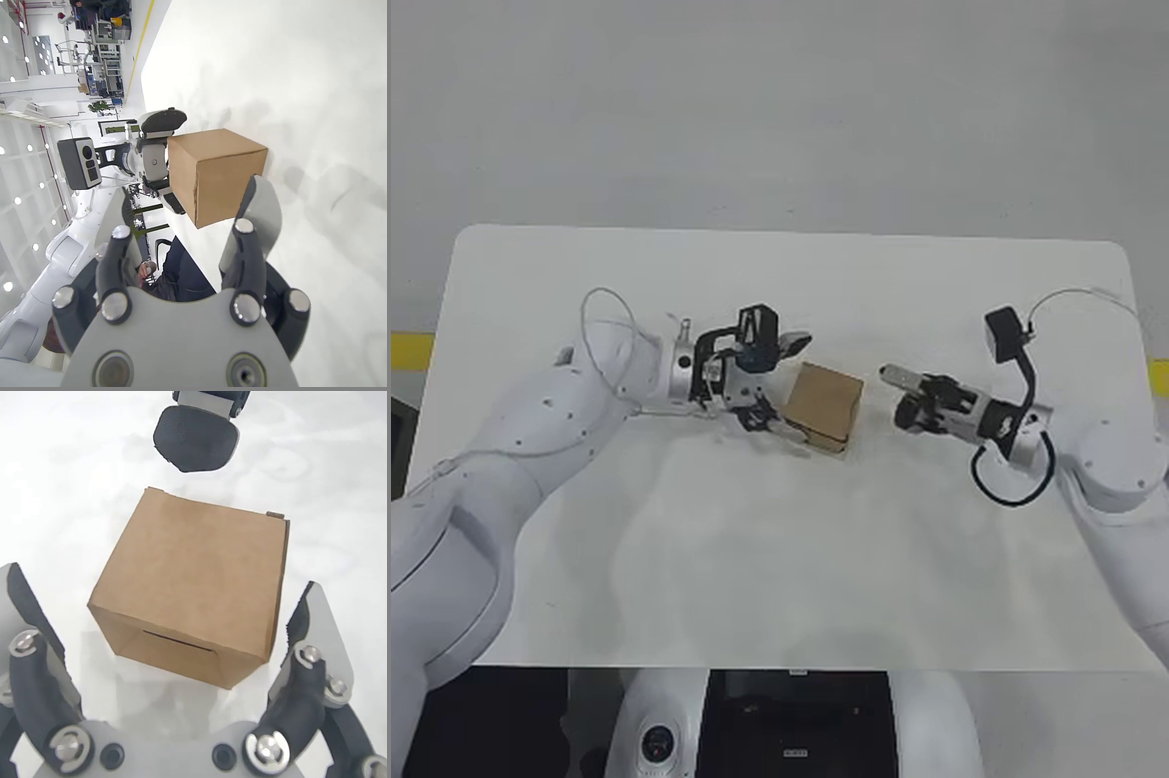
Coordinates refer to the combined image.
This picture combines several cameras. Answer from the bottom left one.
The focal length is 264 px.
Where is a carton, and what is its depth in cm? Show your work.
Pixel: (193, 574)
Edges: (103, 570), (279, 607)
Apparent size = √((279 - 103)² + (607 - 570)²) = 180 px
Physical size ≈ 8.1 cm
Depth = focal length × physical size / apparent size = 264 × 8.1 / 180 = 11.9 cm
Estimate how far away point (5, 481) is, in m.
0.28
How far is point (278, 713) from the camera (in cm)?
7.0
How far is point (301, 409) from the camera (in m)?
0.37
